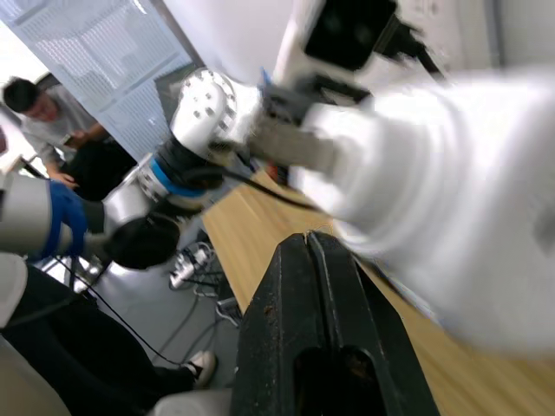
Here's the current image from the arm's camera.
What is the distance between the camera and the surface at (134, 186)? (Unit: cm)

It's about 31.1 centimetres away.

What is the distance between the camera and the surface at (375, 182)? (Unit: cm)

It's about 7.4 centimetres away.

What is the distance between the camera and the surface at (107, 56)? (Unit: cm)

It's about 125.9 centimetres away.

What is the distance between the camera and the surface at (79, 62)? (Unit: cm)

It's about 125.1 centimetres away.

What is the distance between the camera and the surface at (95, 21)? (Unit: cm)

It's about 118.2 centimetres away.

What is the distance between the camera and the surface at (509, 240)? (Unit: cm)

It's about 7.4 centimetres away.

